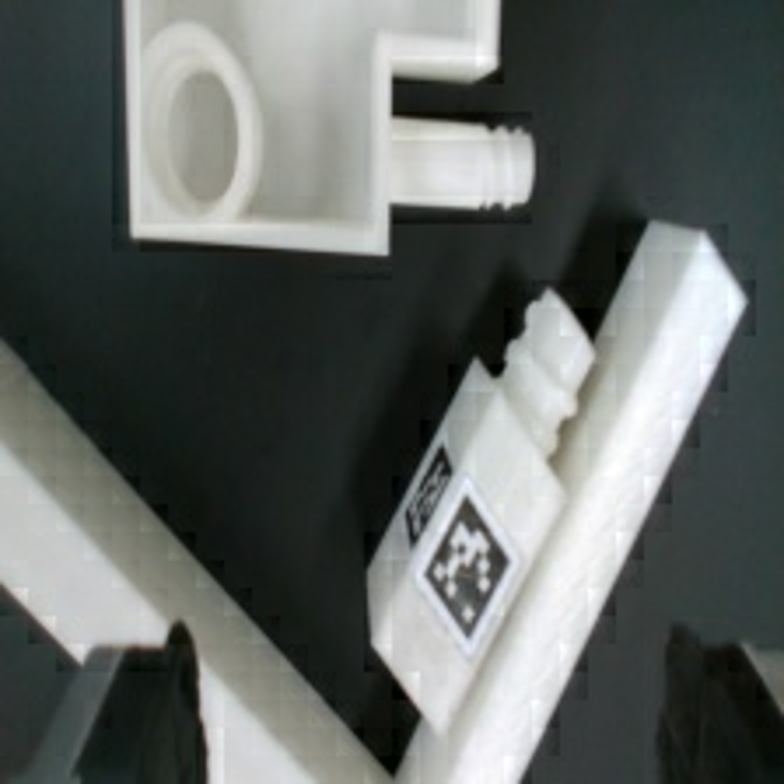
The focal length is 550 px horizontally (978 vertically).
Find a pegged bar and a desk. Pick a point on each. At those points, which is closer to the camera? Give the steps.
Pegged bar: at (526, 456), depth ≈ 17.2 cm
Desk: at (666, 141), depth ≈ 19.7 cm
Depths: 17.2 < 19.7
Closer: pegged bar
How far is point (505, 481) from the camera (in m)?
0.172
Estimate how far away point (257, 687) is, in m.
0.181
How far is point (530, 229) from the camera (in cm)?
19.5
